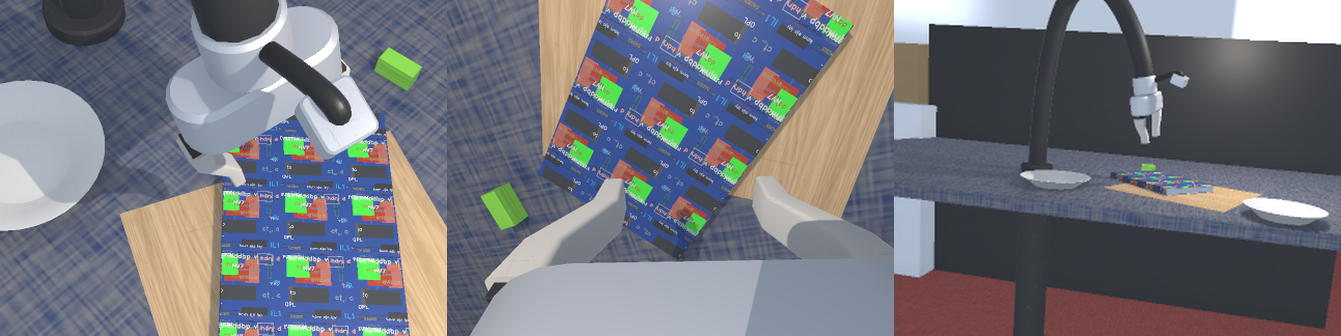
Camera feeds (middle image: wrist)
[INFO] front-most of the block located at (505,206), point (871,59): Point (871,59).
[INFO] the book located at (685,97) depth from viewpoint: 23.7 centimeters.
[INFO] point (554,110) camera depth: 28.4 centimeters.
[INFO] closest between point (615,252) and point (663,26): Point (663,26).
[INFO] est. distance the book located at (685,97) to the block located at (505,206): 21.9 centimeters.
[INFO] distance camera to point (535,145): 30.1 centimeters.
